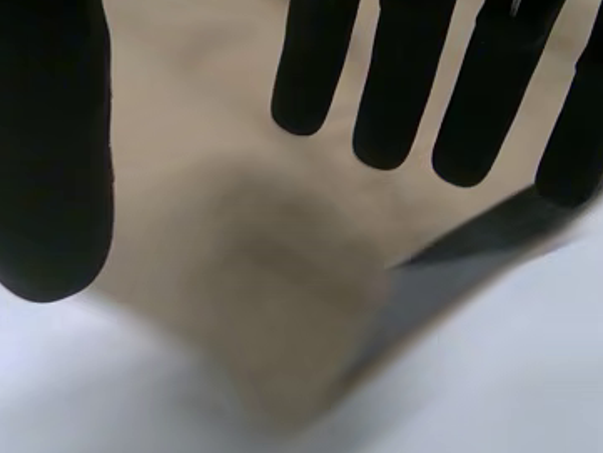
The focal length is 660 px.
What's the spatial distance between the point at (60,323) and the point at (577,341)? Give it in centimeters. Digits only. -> 27.7
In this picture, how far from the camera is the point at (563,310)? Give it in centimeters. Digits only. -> 37.6
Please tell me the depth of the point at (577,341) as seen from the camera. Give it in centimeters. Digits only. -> 36.2
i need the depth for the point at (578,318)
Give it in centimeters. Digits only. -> 37.9
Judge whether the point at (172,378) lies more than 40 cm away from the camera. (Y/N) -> N
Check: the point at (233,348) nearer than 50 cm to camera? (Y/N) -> Y
